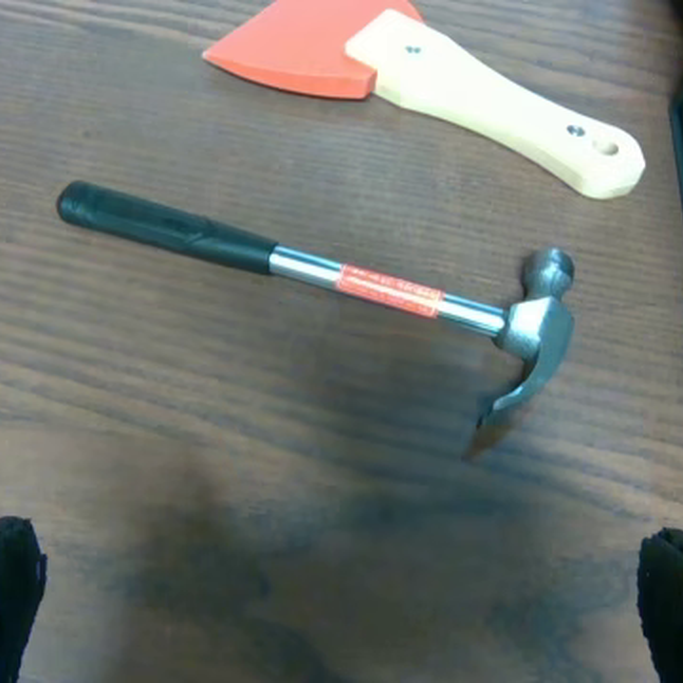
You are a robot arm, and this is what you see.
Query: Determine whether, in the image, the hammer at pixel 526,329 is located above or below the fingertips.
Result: Above
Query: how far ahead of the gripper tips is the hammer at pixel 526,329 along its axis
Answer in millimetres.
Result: 107 millimetres
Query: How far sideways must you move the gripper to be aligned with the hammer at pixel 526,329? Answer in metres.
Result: Right: 0.058 metres
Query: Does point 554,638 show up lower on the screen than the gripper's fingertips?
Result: Yes
